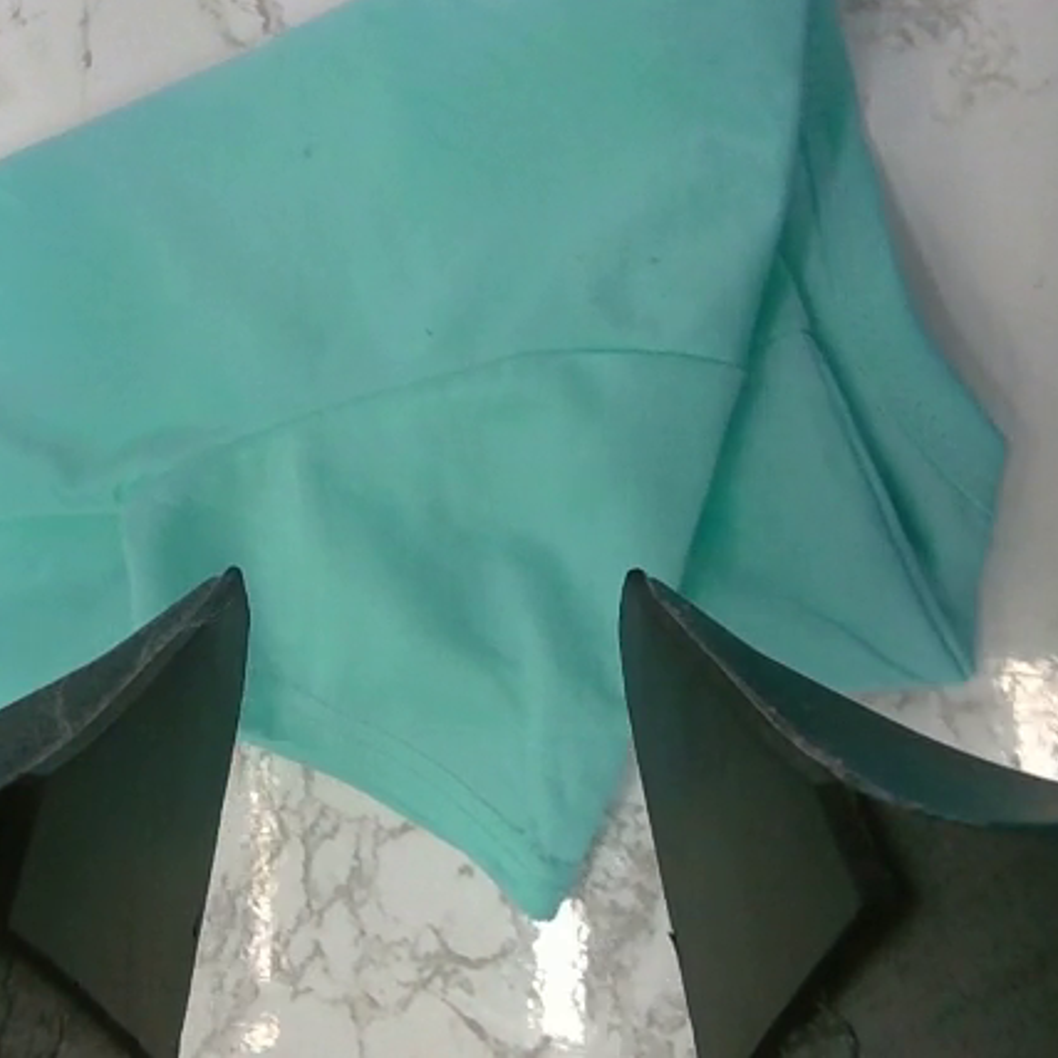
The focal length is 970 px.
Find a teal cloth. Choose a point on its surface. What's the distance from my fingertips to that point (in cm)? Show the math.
Where the fingertips would meet: at (431, 601), depth ≈ 14.9 cm
Teal cloth: at (484, 301), depth ≈ 25.9 cm
Forward = object depth - fingertip depth = 25.9 - 14.9 = 11.0 cm
Right of the fingertips ≈ 1.3 cm
Down from the fingertips ≈ -6.5 cm
Straight-line distance = √(forward² + right² + down²) = √(11.0² + 1.3² + (-6.5)²) = 12.8 cm
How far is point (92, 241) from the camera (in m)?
0.329
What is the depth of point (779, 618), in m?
0.217
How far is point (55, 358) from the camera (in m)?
0.331
